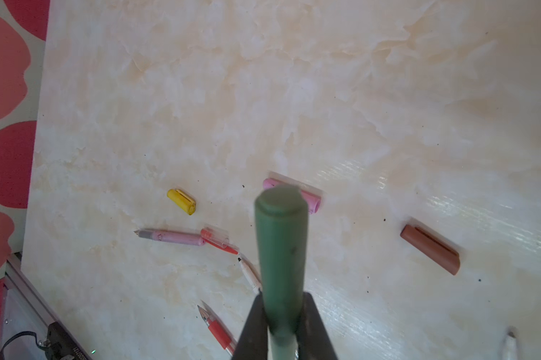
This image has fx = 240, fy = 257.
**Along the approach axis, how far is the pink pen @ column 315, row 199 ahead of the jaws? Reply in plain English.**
Approx. 12.0 cm.

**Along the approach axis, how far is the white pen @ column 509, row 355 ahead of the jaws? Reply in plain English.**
Approx. 3.0 cm.

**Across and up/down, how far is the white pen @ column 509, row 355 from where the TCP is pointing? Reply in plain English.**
Go 15.8 cm right and 9.5 cm down.

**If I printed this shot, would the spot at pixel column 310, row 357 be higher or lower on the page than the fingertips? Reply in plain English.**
In the shot, the spot at pixel column 310, row 357 appears lower than the fingertips.

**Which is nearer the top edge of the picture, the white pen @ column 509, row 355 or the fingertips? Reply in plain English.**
The fingertips are nearer the top of the picture than the white pen @ column 509, row 355.

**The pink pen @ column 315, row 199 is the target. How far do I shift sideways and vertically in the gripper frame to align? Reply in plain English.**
You'd move 3.2 cm right and 3.3 cm down.

